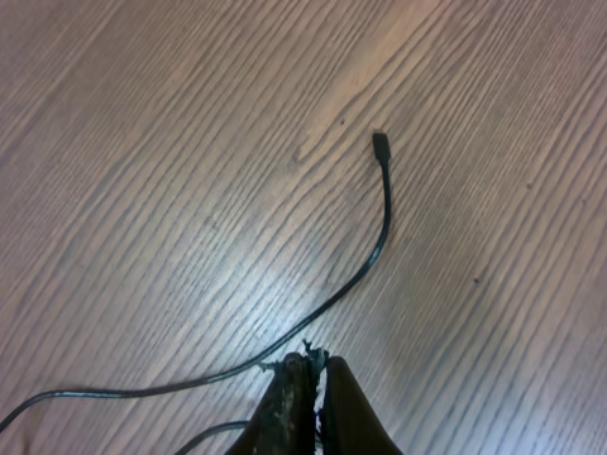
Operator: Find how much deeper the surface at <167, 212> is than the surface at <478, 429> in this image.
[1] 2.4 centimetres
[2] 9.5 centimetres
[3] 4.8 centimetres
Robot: [3]
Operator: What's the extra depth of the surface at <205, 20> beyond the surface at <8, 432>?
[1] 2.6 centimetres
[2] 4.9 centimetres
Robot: [2]
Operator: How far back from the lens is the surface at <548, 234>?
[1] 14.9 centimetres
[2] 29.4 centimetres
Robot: [2]
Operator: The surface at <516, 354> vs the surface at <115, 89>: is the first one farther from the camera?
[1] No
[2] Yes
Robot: [1]
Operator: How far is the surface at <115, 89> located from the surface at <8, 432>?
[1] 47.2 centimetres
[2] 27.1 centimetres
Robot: [2]
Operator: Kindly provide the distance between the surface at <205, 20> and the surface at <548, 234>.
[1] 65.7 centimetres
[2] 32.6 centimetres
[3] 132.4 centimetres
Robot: [2]
